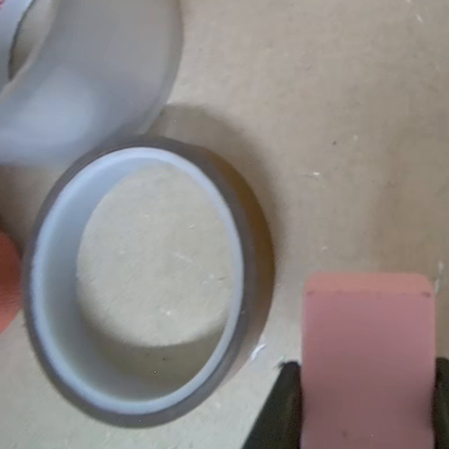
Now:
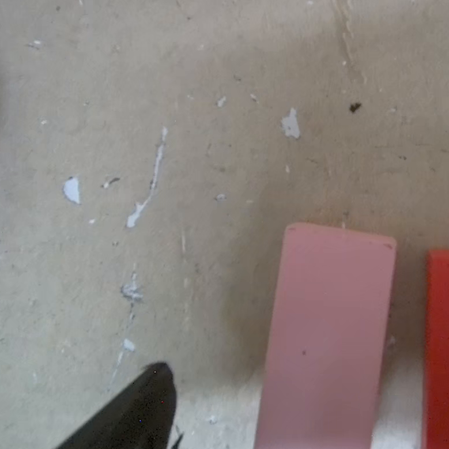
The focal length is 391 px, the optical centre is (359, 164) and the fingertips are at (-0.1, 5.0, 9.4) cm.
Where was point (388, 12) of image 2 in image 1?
out of view
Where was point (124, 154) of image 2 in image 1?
[402, 285]
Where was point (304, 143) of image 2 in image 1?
out of view
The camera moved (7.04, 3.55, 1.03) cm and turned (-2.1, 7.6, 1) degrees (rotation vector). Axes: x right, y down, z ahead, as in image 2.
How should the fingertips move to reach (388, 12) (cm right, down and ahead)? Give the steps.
Match in image 1: out of view, so can't triangulate
Depth ≈ 11.9 cm
Right of the camera ≈ 0.9 cm
Down from the camera ≈ -4.3 cm
Offset = (right, down, depth) - fingertips = (0.9, -4.3, 11.9) - (-0.1, 5.0, 9.4) = (1.0, -9.3, 2.5) cm
Between the fingers? no
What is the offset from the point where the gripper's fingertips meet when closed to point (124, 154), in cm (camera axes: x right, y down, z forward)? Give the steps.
Match in image 1: (402, 285)
Lens distortion: small
Without the rotation = (402, 285) rotated by (2.1, -7.6, -1) degrees = (352, 268)
Disparity in x = 352 - 124 = 228 px
Pixels from centre = 352 - 359 = -7 px
Depth = (focal length × move right - pixels from centre × move ahead) / disparity = (391 × 7.04 - (-7) × 1.03) / 228 = (2752.64 - (-7.21)) / 228 = 2759.85 / 228 = 12.1 cm
Right of the camera = (x - centre x) × depth / focal length = (124 - 359) × 12.1 / 391 = -7.3 cm
Down from the camera = (y - centre y) × depth / focal length = (154 - 164) × 12.1 / 391 = -0.3 cm
Offset = (right, down, depth) - fingertips = (-7.3, -0.3, 12.1) - (-0.1, 5.0, 9.4) = (-7.2, -5.3, 2.7) cm
Between the fingers? no
